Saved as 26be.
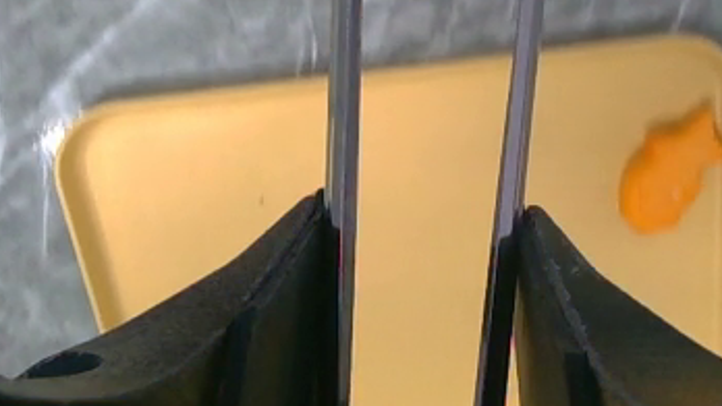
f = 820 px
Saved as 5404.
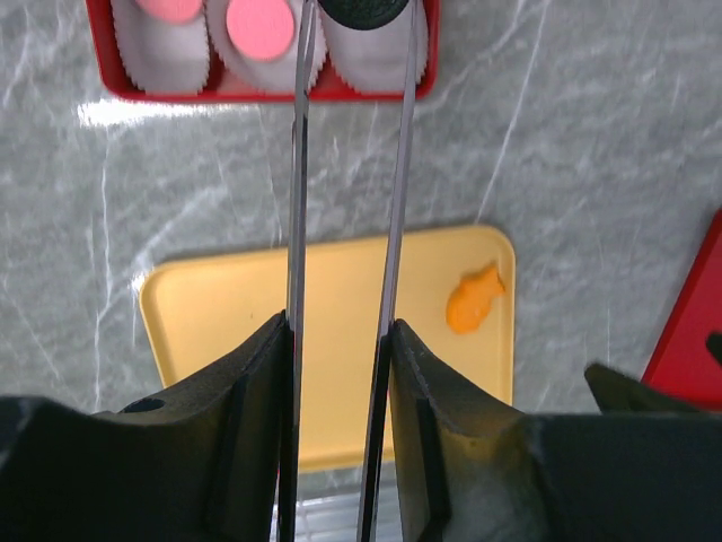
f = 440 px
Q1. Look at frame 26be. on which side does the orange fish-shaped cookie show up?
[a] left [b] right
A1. [b]

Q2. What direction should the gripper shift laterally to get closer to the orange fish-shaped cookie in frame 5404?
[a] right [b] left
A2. [a]

